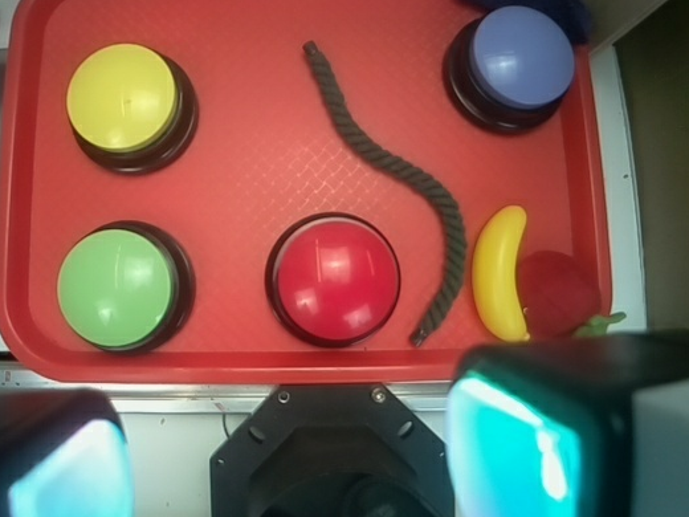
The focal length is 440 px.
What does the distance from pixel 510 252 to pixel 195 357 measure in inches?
8.51

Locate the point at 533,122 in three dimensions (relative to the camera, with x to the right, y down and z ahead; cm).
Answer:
(13.0, -9.3, 30.8)

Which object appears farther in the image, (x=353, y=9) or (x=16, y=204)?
(x=353, y=9)

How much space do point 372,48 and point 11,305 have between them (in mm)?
302

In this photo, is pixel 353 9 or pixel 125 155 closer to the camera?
pixel 125 155

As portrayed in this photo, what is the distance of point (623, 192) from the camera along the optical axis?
0.329 meters

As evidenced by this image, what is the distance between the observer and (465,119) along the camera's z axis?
12.36 inches

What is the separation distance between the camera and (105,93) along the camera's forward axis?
25.1 centimetres

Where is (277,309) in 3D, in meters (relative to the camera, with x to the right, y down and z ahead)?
(-0.041, 0.032, 0.269)

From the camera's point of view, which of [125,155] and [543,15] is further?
[543,15]

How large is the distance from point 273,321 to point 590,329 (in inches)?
8.00

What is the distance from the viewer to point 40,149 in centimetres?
27.5

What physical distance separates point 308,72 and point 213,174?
97 millimetres

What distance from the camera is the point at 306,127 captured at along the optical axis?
299 millimetres

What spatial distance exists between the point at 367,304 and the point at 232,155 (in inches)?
5.32

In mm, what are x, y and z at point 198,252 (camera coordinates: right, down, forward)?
(-97, -4, 284)

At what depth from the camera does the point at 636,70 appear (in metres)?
0.321

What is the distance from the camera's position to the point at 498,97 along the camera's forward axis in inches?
11.43

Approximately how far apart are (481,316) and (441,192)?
85 millimetres

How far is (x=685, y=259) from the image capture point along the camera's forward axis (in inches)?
11.51

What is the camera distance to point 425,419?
29.4 centimetres
